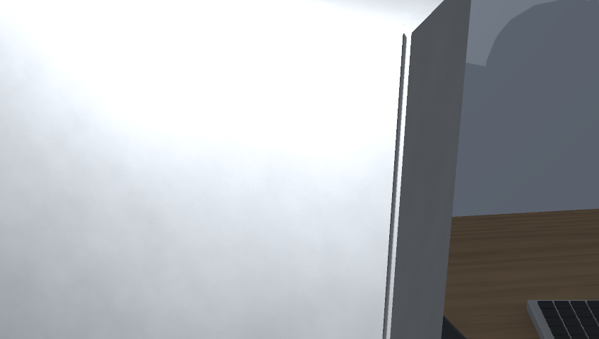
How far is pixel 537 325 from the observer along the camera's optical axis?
4.507 feet

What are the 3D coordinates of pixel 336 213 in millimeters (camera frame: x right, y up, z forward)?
(25, -29, 823)

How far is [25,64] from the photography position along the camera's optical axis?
0.865 metres

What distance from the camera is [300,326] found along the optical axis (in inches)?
34.09

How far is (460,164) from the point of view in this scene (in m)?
1.841

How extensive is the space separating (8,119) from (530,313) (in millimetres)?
727

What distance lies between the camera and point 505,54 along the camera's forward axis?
1784 mm

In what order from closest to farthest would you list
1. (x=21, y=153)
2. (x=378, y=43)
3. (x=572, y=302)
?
1. (x=378, y=43)
2. (x=21, y=153)
3. (x=572, y=302)

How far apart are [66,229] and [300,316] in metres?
0.185

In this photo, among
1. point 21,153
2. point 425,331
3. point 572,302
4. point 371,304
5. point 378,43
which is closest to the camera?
point 378,43

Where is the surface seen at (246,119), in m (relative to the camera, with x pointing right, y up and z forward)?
(-0.035, 0.033, 0.820)

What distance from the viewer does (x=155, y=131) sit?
2.784 ft

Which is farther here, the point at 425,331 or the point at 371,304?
the point at 425,331

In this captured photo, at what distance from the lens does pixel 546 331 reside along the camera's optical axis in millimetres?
1355

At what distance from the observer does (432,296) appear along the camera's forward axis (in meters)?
0.969

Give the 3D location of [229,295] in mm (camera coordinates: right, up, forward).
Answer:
(-50, -89, 877)

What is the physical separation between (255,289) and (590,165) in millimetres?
1124

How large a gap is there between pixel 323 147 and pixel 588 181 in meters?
1.166

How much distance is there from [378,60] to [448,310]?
0.696m

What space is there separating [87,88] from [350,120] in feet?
0.622

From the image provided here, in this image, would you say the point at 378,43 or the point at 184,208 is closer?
the point at 378,43

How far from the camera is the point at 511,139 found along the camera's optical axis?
184.1 cm
